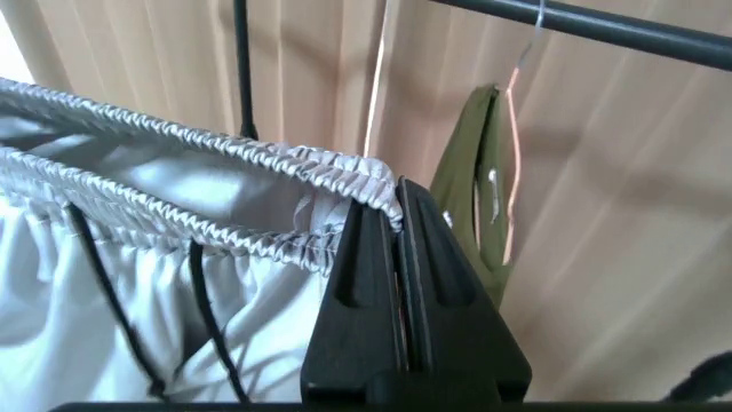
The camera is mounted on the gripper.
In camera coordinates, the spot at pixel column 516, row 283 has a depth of 82.7 centimeters.
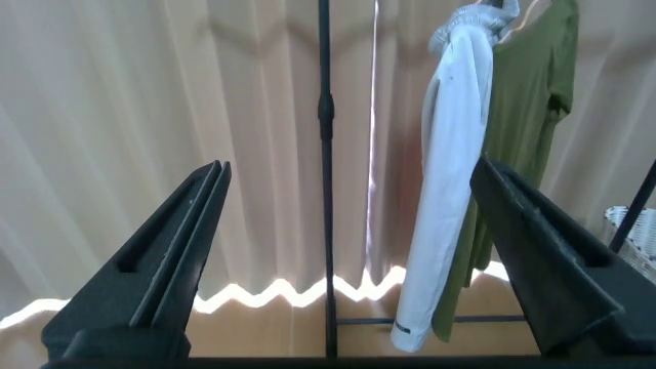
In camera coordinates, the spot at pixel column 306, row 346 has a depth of 103.4 centimeters.
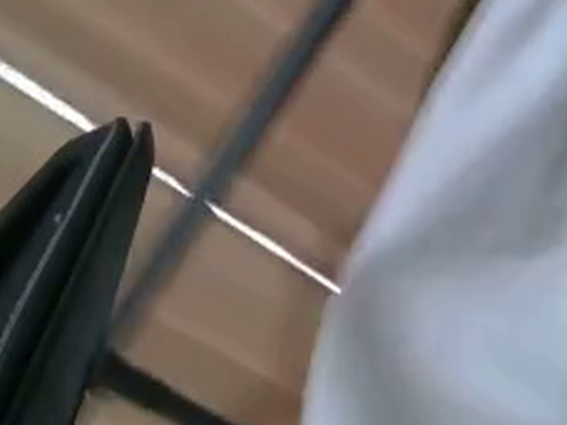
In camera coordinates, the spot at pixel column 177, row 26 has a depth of 71.0 centimeters.
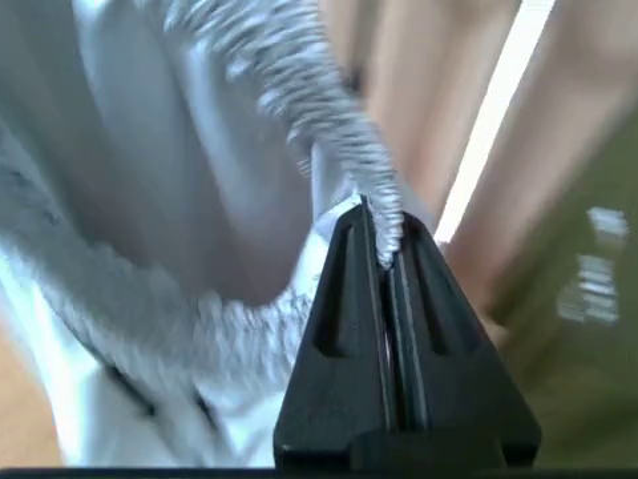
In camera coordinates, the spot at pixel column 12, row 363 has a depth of 115.6 centimeters.
